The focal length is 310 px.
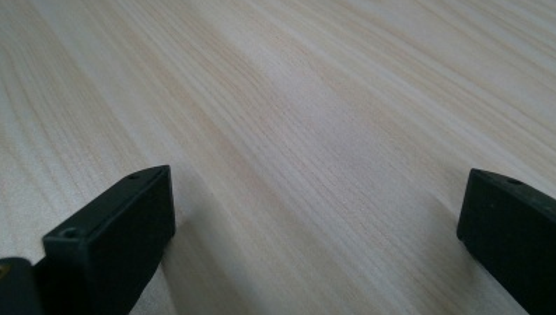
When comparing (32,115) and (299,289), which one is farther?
(32,115)

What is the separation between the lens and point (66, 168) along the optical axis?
109 millimetres

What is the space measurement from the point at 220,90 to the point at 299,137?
38 millimetres

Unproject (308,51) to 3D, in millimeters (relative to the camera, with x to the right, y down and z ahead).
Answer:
(14, -47, 132)

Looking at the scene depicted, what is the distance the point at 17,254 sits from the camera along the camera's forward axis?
0.096 meters

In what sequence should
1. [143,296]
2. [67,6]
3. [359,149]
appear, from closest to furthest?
[143,296]
[359,149]
[67,6]

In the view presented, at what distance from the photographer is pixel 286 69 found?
128mm

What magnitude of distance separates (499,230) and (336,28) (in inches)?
4.17

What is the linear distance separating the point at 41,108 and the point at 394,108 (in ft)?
0.457

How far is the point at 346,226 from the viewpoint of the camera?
97mm

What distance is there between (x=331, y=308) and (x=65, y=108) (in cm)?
12.3

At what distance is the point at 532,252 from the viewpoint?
0.203 feet

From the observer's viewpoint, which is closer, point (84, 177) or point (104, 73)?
point (84, 177)

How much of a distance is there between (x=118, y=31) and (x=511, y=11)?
0.186 meters

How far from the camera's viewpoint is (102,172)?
108 millimetres

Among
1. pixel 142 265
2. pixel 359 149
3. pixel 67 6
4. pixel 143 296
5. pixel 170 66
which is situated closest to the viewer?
pixel 142 265

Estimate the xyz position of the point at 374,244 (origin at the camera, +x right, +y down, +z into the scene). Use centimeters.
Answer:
(3.0, 2.7, 9.4)

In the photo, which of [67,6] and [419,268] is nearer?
[419,268]

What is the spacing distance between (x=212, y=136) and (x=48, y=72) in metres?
0.081

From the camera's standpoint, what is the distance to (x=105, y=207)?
0.202 feet

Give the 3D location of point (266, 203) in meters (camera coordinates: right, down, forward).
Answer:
(-0.004, 0.015, 0.101)

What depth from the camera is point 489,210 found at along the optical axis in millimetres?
72

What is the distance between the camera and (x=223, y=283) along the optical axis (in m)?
0.090
